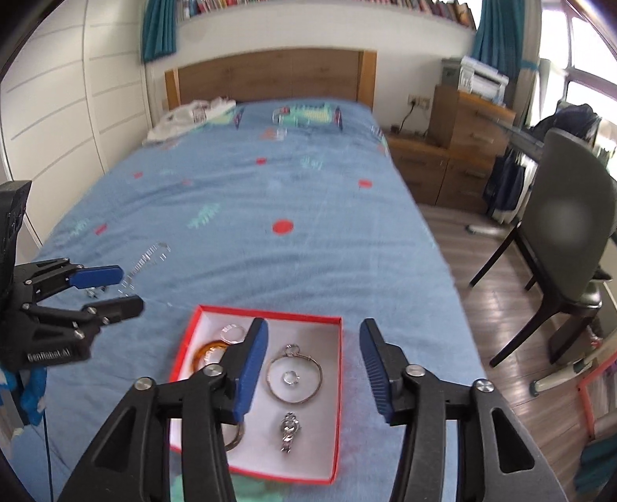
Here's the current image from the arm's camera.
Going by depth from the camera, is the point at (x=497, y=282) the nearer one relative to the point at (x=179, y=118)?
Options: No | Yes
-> Yes
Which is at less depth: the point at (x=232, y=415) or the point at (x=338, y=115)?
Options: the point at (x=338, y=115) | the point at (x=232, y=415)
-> the point at (x=232, y=415)
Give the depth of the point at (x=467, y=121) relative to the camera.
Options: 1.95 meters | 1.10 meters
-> 1.10 meters
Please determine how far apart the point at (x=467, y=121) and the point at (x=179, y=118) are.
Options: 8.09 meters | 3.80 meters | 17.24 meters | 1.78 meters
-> 1.78 meters
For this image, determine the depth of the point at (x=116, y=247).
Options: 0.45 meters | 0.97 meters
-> 0.45 meters
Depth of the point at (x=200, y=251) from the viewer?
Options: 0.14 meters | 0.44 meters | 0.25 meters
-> 0.44 meters
